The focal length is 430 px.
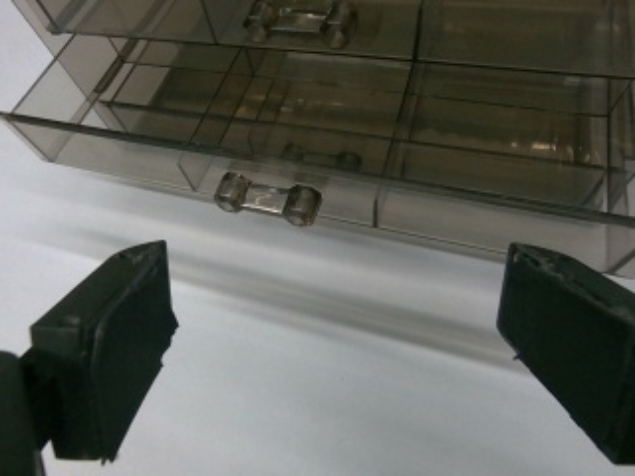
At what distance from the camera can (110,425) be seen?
6.8 cm

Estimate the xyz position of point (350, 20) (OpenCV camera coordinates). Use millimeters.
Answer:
(10, -65, 129)

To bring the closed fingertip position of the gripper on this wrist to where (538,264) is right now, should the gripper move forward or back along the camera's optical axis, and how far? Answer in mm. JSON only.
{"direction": "back", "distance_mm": 26}

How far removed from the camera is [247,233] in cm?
19.6

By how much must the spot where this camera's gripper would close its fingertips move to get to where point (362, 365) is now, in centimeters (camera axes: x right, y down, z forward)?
(1.3, 4.0, 5.1)

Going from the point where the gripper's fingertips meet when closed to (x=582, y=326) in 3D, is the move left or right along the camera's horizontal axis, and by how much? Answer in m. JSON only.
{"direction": "right", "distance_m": 0.042}

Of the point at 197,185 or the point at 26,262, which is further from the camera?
the point at 26,262

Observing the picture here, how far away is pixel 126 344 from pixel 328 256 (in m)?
0.12

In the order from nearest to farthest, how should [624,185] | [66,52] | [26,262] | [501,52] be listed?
[501,52] < [624,185] < [66,52] < [26,262]

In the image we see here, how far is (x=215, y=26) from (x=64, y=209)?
0.13m

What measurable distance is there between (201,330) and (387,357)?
0.250 feet

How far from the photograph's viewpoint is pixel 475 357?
16.0cm

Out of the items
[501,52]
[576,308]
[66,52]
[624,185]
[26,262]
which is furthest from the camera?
[26,262]

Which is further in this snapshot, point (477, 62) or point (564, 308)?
point (477, 62)

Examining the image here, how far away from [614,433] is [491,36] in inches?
4.06

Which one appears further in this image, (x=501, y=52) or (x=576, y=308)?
(x=501, y=52)

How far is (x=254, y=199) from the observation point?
0.478 feet

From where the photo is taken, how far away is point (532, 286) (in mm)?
88

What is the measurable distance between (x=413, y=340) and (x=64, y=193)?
0.19m

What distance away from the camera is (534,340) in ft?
0.29

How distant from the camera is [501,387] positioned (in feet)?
0.51

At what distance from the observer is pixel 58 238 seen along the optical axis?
0.21 metres

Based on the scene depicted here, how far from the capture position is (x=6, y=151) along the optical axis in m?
0.24

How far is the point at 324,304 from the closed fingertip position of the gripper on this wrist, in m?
0.07

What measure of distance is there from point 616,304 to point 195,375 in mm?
143

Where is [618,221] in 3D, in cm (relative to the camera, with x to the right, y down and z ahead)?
(8.0, -0.4, 11.8)

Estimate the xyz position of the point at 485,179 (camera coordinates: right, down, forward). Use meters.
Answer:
(0.069, -0.024, 0.182)
